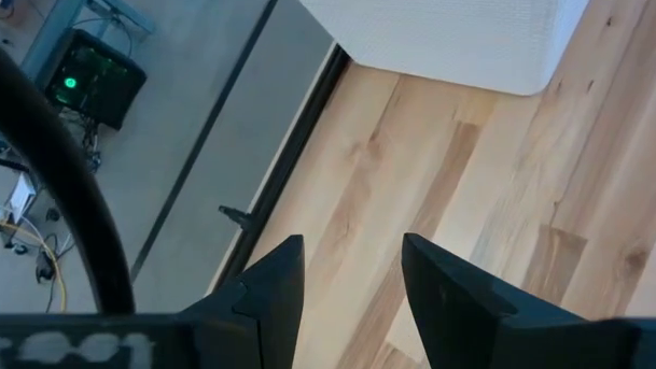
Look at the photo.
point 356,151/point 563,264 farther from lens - point 356,151
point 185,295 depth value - 1.69 metres
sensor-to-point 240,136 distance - 1.86 metres
